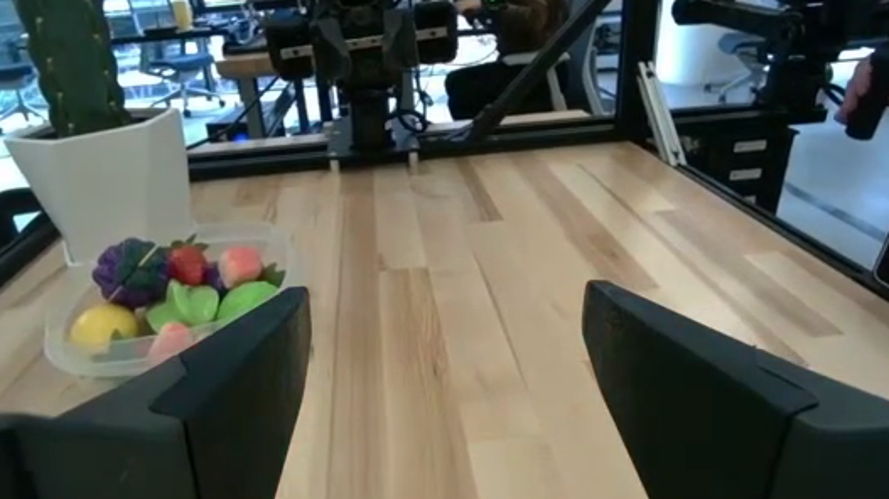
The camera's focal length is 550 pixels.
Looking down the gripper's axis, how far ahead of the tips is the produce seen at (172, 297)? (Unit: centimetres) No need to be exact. Roughly 24 cm.
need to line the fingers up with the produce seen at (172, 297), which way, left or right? left
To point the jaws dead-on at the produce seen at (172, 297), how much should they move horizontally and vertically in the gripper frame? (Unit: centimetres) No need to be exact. Left 16 cm and down 13 cm.
